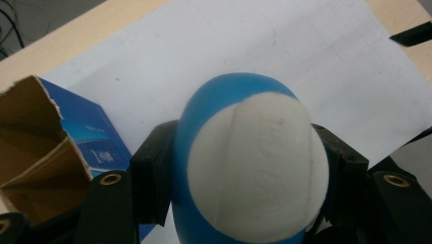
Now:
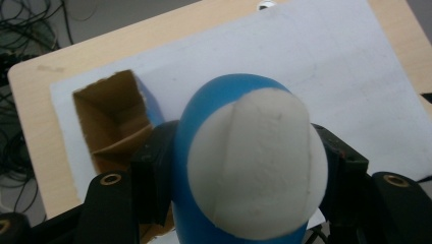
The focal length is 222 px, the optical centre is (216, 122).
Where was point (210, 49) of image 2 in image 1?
[152, 37]
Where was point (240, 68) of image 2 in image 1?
[191, 51]
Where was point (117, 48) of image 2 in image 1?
[49, 57]
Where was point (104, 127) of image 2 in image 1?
[34, 150]
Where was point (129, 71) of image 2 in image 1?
[33, 77]
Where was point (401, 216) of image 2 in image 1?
on the gripper
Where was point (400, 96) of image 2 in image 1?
[377, 46]
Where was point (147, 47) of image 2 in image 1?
[82, 49]
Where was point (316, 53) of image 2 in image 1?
[273, 17]
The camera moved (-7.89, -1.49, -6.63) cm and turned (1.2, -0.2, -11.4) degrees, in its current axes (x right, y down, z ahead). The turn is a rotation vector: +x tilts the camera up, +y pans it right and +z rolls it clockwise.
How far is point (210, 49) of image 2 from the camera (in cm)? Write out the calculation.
Same point in image 1: (152, 37)
Lens distortion: small
Without the rotation = (152, 37) rotated by (-1.2, 0.2, 11.4) degrees = (171, 32)
Shift in x = 171 − 210 = -39 px
Pixels from centre = 171 − 216 = -45 px
Depth = (focal length × move right − pixels from centre × move ahead) ÷ shift = (222 × (-7.89) − (-45) × (-6.63)) ÷ (-39) = (-1751.58 − 298.35) ÷ (-39) = -2049.93 ÷ (-39) = 52.6 cm
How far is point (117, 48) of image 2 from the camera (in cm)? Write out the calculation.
Same point in image 1: (49, 57)
Lens distortion: small
Without the rotation = (49, 57) rotated by (-1.2, 0.2, 11.4) degrees = (67, 31)
Shift in x = 67 − 117 = -50 px
Pixels from centre = 67 − 216 = -149 px
Depth = (focal length × move right − pixels from centre × move ahead) ÷ shift = (222 × (-7.89) − (-149) × (-6.63)) ÷ (-50) = (-1751.58 − 987.87) ÷ (-50) = -2739.45 ÷ (-50) = 54.8 cm
